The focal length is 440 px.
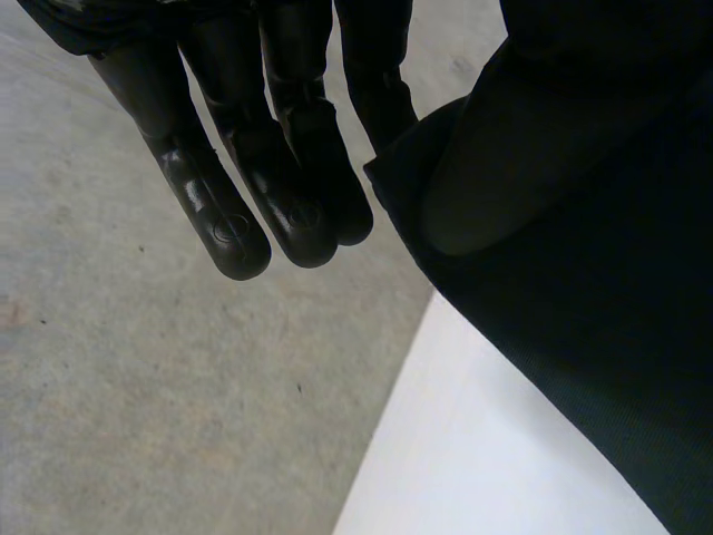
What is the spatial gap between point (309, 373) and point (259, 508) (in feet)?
0.519

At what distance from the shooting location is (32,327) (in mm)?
449

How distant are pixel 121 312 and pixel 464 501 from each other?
38.1 cm

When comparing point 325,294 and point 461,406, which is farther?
point 325,294

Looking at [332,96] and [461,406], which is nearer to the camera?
[461,406]

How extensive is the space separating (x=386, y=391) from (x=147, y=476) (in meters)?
0.273

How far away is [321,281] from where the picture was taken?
1.628 ft

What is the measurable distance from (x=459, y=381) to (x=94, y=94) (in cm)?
47.5

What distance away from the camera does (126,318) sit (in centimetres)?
46.4

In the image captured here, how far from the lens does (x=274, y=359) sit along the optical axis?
48.7 cm

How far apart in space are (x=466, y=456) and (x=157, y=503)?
13.42 inches

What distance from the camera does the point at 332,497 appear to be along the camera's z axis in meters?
0.494

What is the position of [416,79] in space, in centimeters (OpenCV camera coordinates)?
(6.9, -22.7, 51.6)

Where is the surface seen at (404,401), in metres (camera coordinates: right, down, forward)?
(0.051, 0.140, 0.468)

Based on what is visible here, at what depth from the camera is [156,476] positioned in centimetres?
46.6

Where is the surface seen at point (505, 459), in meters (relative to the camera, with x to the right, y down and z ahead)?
(0.102, 0.131, 0.302)

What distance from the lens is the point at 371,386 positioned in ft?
1.650

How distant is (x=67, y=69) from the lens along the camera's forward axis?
458 millimetres

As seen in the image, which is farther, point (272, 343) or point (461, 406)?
point (272, 343)

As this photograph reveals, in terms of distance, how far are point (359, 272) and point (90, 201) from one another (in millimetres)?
298

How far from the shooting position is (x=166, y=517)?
18.39 inches
